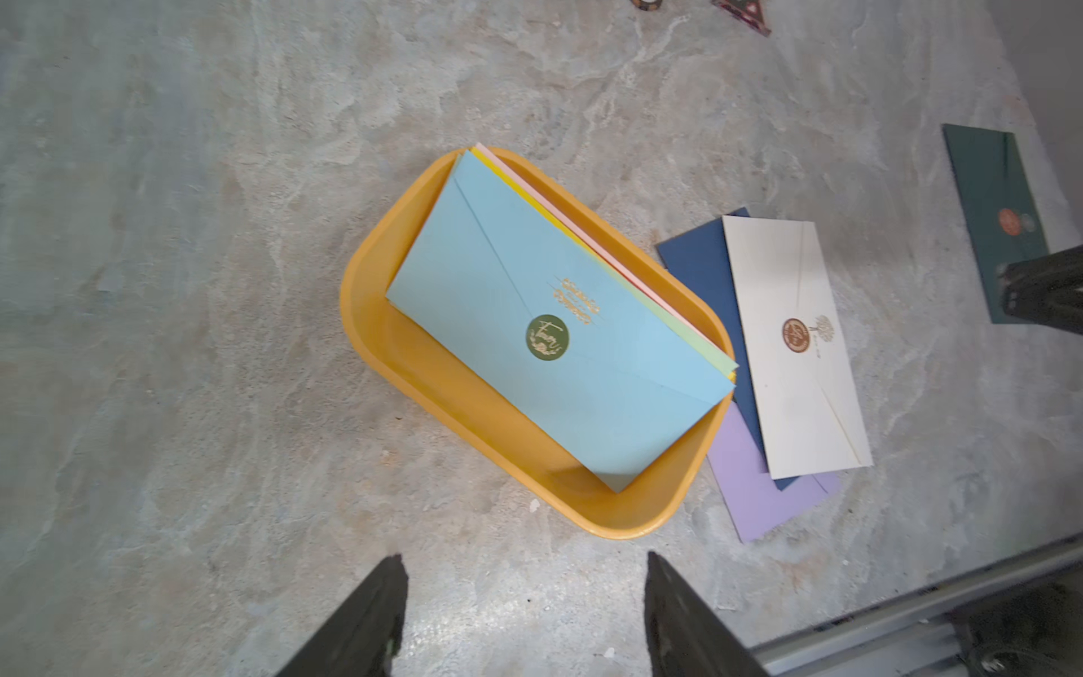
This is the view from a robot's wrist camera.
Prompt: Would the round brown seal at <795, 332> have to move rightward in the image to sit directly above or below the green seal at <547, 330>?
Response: No

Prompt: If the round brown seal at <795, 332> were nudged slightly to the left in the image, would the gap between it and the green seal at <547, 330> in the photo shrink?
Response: Yes

